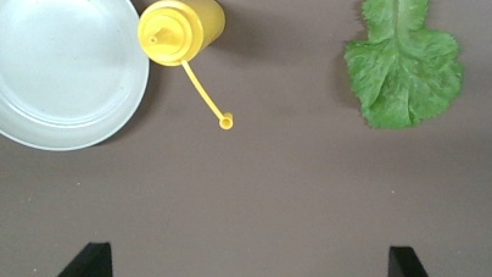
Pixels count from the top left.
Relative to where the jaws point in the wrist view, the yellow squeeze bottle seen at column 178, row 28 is 3.1 inches up.
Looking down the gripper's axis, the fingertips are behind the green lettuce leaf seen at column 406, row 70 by 12.2 inches.
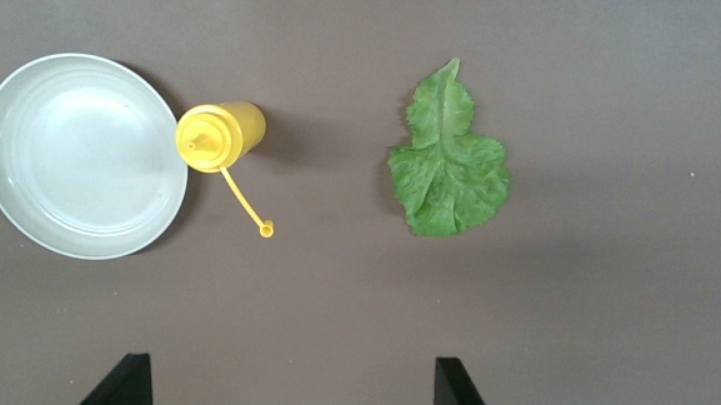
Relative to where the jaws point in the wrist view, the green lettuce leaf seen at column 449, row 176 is 1.5 inches up.
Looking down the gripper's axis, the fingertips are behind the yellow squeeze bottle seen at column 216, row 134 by 6.8 inches.
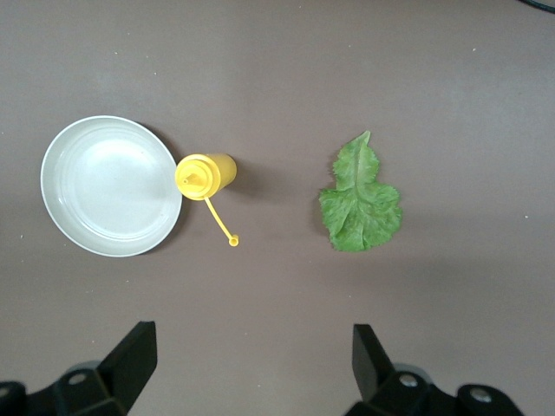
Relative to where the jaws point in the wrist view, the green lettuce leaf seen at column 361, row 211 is 0.8 inches up.
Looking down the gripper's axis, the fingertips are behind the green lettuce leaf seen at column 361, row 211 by 12.4 inches.
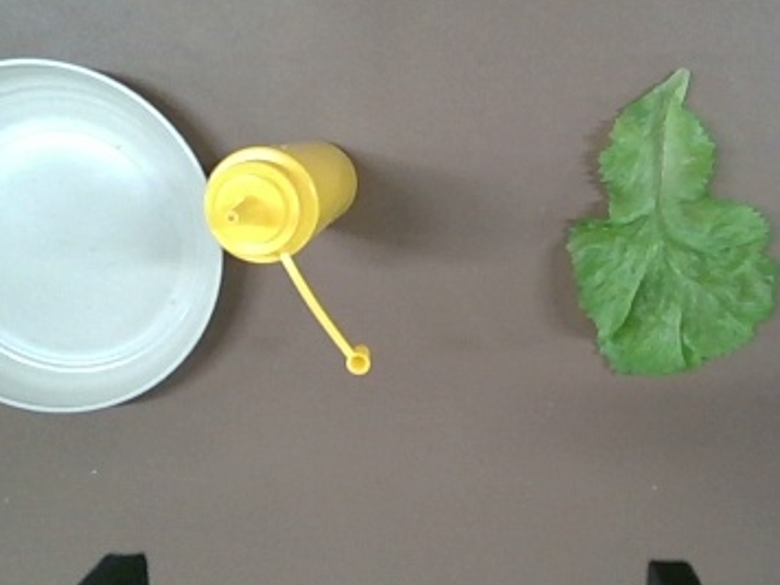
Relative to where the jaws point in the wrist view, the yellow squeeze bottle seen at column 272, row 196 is 2.7 inches up.
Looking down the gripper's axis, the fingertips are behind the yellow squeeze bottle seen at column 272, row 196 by 7.1 inches.
